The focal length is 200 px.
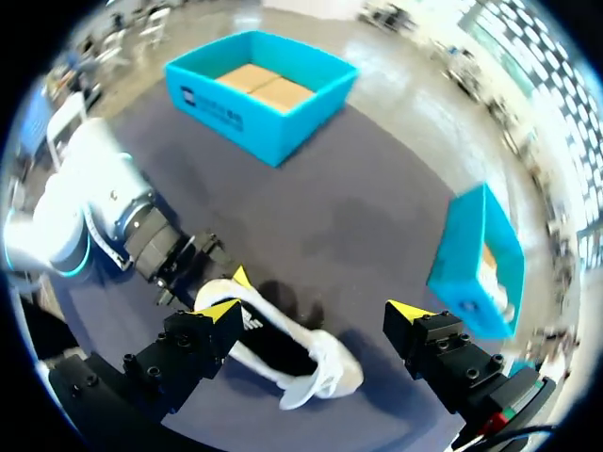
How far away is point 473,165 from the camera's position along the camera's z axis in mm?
2167

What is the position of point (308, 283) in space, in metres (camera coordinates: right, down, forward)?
(-0.011, 0.089, 0.330)

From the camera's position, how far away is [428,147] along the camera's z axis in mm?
1864

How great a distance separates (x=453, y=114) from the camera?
2545mm

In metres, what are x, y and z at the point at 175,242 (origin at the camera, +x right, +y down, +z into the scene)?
(-0.141, 0.011, 0.165)

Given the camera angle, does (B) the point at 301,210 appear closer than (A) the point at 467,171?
Yes

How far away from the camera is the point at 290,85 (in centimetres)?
45.2

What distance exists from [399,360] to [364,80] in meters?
2.784

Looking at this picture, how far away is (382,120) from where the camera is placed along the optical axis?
1.759 metres

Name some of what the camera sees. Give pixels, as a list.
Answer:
- shoe (293,362)

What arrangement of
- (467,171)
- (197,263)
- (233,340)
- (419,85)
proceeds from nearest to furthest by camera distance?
1. (233,340)
2. (197,263)
3. (467,171)
4. (419,85)

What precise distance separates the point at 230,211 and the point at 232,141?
161 millimetres

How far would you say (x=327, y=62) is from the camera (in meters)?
0.366

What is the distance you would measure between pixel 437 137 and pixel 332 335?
2.703 meters

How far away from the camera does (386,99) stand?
1934mm

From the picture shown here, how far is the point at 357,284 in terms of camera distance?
0.352 metres

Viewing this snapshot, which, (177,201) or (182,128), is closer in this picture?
(177,201)

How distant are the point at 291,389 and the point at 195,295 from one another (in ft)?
0.687
